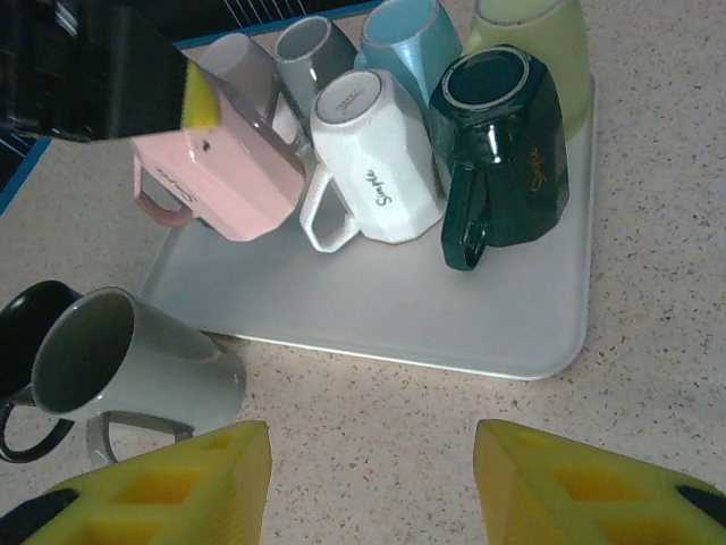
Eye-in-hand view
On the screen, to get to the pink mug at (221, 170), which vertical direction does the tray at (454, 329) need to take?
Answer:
up
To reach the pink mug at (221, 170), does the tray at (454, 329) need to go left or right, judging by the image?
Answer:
left
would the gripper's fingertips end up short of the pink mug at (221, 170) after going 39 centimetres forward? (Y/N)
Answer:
N
